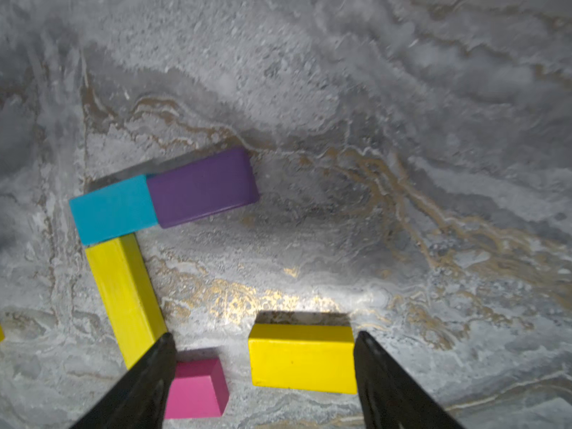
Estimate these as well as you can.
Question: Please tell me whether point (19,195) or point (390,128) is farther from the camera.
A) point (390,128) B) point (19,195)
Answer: B) point (19,195)

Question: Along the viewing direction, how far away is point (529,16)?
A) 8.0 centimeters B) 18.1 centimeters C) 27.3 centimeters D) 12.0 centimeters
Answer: D) 12.0 centimeters

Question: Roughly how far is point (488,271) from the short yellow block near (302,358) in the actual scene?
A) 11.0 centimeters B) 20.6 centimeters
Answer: A) 11.0 centimeters

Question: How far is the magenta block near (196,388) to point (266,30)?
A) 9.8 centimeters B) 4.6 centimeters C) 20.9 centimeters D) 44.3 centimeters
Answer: C) 20.9 centimeters

